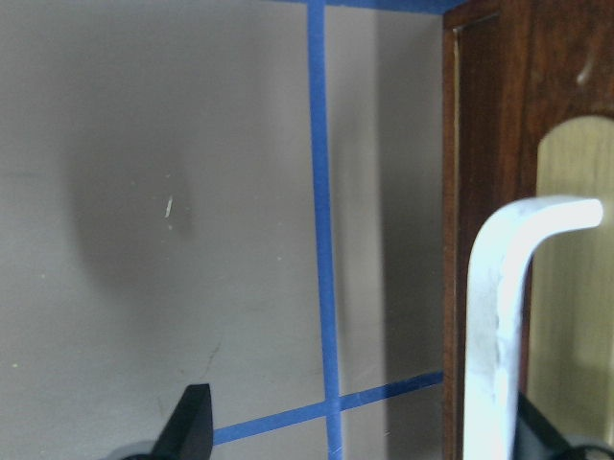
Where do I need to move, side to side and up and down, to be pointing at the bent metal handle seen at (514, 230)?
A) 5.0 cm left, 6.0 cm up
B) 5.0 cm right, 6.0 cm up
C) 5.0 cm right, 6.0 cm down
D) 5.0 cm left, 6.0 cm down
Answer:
B)
